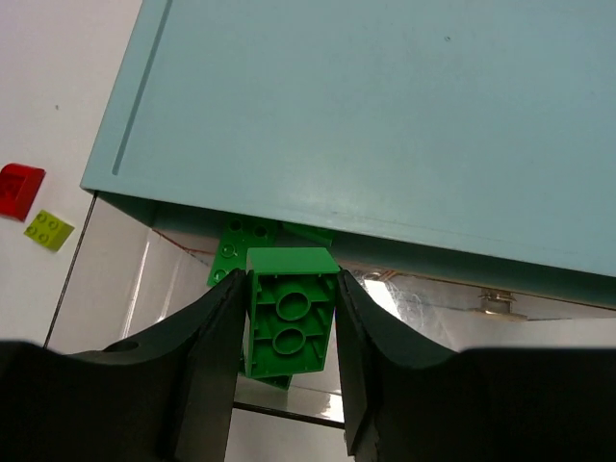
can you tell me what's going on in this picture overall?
two dark gripper fingers are holding a green toy brick over an open compartment under a pale blue-green panel. more green pieces are behind and below it, and a red piece and a yellow-green piece sit off to the left on a light surface.
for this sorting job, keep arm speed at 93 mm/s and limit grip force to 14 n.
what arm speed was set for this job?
the arm speed was set to 93 mm/s.
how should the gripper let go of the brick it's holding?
lower it gently until it's resting on something, then open the fingers slowly so it doesn't tip or bounce.
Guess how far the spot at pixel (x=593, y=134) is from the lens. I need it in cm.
approx. 18.1 cm
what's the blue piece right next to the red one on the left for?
that piece isn't blue, it's yellow-green, and nothing here shows what it's for.
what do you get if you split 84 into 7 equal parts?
12 in each part
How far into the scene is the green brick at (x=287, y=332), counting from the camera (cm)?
approx. 13.9 cm
